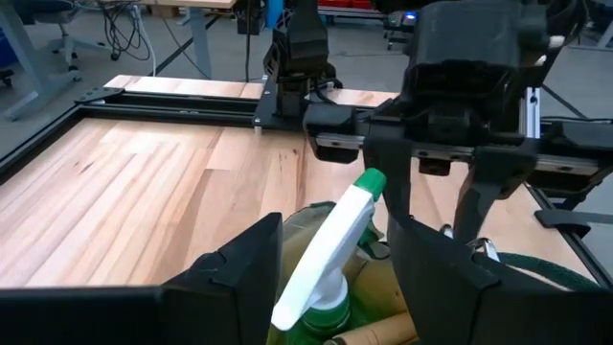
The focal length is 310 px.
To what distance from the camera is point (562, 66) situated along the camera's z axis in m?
3.486

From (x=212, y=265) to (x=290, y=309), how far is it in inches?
3.20

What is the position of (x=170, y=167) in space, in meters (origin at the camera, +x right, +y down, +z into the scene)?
(-0.200, -0.012, 0.448)

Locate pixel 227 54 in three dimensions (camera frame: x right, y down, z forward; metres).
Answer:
(-0.820, -1.218, 3.111)

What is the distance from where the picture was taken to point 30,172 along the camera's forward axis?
42.1 cm

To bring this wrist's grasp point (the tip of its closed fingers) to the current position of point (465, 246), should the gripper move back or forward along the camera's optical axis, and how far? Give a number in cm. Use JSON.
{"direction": "back", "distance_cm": 3.3}

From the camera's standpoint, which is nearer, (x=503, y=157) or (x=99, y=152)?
(x=503, y=157)

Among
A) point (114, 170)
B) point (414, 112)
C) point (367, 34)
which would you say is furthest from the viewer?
point (367, 34)

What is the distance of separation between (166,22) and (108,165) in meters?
3.594

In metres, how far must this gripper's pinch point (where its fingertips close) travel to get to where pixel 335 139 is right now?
0.107

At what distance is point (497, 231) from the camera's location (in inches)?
15.26

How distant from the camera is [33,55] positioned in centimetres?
221.0

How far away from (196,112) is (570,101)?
3.480m

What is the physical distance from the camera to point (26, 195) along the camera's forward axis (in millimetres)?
389

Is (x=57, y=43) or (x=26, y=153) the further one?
(x=57, y=43)

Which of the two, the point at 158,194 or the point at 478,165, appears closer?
the point at 478,165

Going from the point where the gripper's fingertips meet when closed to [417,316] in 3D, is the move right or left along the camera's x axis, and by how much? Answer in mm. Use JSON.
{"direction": "right", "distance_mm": 20}

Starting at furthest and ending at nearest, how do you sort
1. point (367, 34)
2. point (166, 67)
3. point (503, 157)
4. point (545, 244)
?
point (367, 34), point (166, 67), point (545, 244), point (503, 157)

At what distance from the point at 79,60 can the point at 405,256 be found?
3661 mm

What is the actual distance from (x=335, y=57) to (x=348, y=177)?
3146 millimetres

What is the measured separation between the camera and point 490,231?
0.387 meters

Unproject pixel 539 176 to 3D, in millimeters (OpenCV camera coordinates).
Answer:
(147, 1, 196)

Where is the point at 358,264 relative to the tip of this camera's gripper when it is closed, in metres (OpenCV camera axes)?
(0.020, 0.035, 0.080)

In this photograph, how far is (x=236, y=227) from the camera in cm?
36.8

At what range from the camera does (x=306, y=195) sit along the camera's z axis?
420 millimetres

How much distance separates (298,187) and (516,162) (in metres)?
0.294

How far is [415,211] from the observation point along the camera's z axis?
16.03 inches
